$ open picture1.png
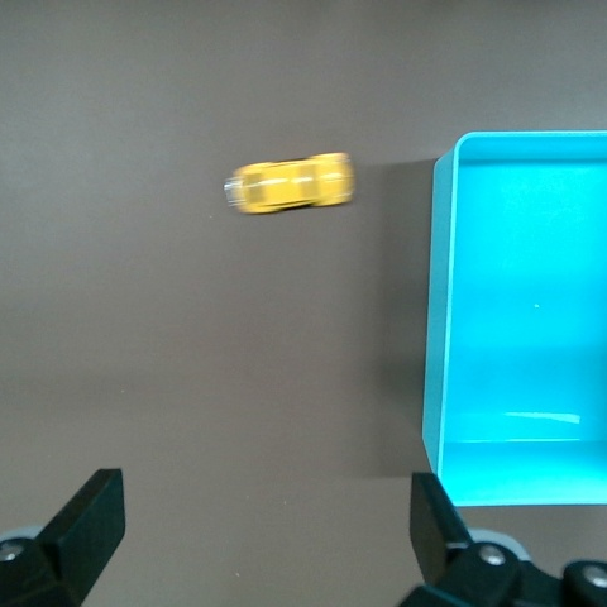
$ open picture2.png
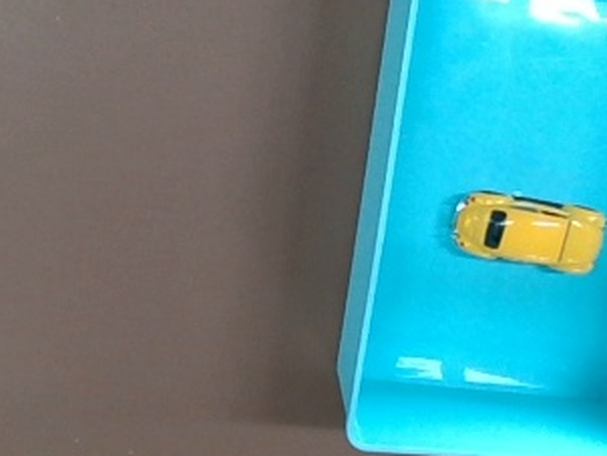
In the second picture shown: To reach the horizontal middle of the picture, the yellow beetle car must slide left.
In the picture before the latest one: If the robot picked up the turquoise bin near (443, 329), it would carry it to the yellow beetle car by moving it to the left in the frame.
